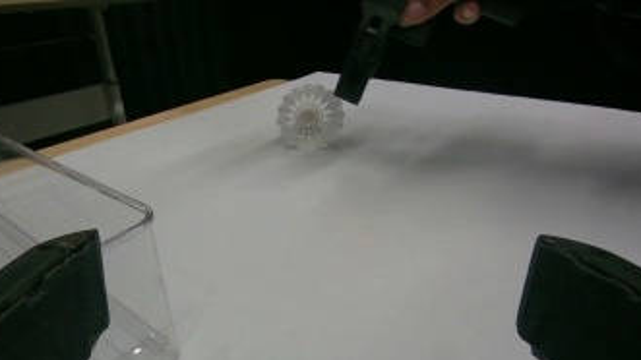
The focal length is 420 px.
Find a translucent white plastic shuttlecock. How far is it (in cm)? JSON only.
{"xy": [310, 115], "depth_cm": 41.5}
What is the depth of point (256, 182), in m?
0.356
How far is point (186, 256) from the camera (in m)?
0.269
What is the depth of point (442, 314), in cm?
21.9
